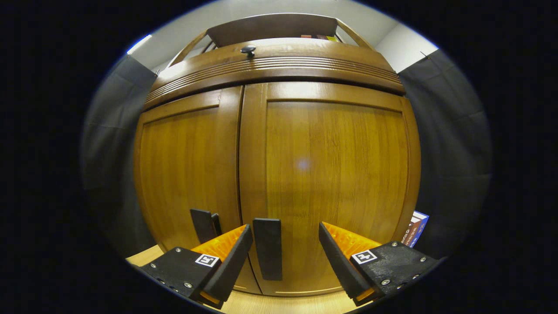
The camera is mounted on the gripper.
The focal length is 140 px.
Of point column 215, row 241 and point column 200, row 179, the one in front from the camera's view is point column 215, row 241.
The photo places point column 215, row 166 at a depth of 17.8cm.
By my estimate, point column 357, row 230 is 15.6cm from the camera.
From where the picture was taken, point column 347, row 98 is about 15.8cm away.
The photo places point column 271, row 133 at a depth of 17.0cm.
From where the picture was taken, point column 294, row 258 is about 16.4cm away.
